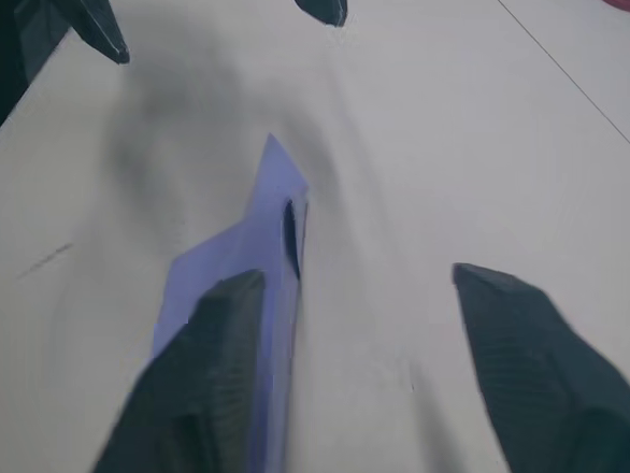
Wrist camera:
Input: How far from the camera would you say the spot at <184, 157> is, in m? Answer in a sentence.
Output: In camera coordinates, the spot at <184, 157> has a depth of 0.197 meters.
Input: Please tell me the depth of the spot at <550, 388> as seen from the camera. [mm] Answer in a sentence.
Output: Seen from the camera, the spot at <550, 388> lies at a depth of 62 millimeters.
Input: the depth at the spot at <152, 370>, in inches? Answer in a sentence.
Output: The range from the camera to the spot at <152, 370> is 2.5 inches.
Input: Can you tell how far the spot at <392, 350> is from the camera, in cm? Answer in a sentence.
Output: In camera coordinates, the spot at <392, 350> has a depth of 15.4 centimeters.
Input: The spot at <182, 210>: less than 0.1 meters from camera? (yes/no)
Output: No
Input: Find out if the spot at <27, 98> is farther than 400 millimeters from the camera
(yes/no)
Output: No
